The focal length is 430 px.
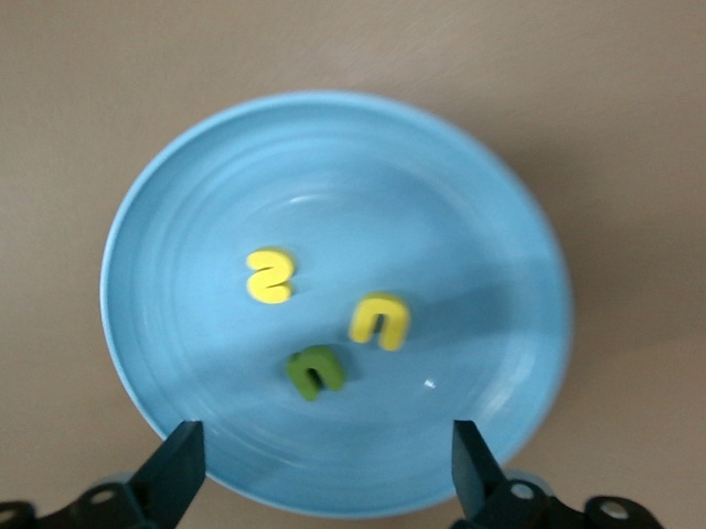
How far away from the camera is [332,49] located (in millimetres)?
166

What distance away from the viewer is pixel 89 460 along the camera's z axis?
245mm

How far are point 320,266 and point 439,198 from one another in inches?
2.33

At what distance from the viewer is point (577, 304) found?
192mm

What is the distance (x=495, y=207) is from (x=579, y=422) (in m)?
0.12

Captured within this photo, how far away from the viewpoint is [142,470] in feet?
0.38

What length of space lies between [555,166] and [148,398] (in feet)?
0.68

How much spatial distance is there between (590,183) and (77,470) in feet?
1.02

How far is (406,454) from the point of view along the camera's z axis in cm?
21.1

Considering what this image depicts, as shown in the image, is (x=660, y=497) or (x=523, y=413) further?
(x=660, y=497)

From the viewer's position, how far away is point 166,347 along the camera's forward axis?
200 millimetres

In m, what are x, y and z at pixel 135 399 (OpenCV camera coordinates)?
(-0.102, 0.060, 0.195)

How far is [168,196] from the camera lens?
175 mm

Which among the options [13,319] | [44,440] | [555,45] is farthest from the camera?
[44,440]

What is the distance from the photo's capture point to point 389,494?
0.21m

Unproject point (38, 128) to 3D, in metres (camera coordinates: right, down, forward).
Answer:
(-0.139, -0.062, 0.185)

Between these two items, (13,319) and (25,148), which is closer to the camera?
(25,148)

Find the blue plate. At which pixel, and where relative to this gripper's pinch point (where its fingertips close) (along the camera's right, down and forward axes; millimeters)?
(463,198), offset (53, -90, 4)
